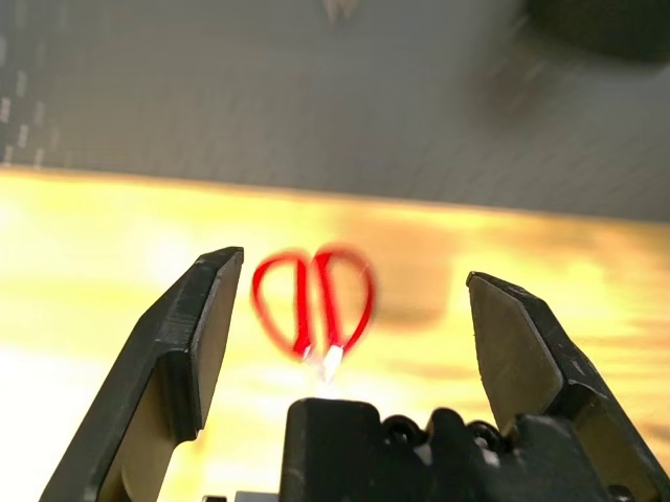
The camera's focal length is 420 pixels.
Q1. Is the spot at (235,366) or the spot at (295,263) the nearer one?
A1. The spot at (235,366)

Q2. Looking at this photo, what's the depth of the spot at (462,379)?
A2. 26 cm

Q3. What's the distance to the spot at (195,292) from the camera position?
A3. 9 cm

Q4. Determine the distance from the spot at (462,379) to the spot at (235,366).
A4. 14 cm

